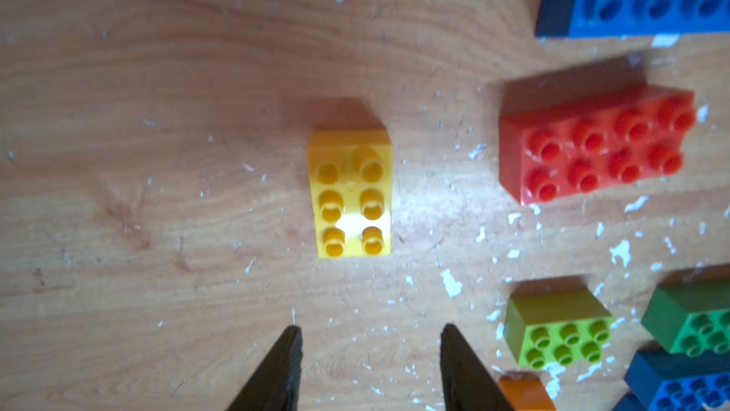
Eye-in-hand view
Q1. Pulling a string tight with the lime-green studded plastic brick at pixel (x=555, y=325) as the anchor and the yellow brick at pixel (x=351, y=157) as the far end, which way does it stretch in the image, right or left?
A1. Left.

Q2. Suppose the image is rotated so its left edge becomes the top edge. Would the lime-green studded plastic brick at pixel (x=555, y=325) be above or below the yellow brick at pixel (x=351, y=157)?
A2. Below.

